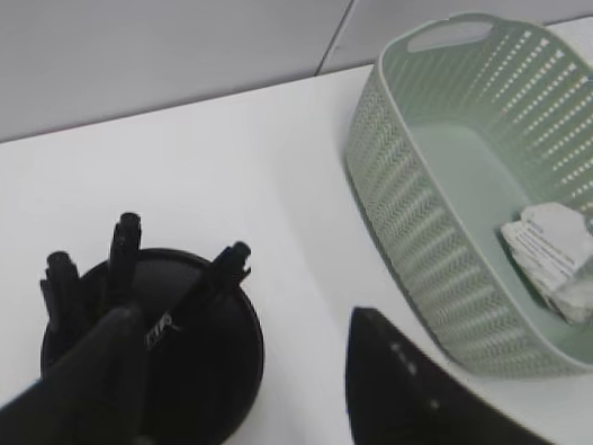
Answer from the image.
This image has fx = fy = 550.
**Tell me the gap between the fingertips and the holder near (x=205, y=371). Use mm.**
118 mm.

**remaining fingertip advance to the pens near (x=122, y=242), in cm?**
8.9 cm.

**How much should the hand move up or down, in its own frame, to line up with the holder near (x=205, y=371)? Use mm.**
Down 74 mm.

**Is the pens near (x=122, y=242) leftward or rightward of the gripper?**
Left.

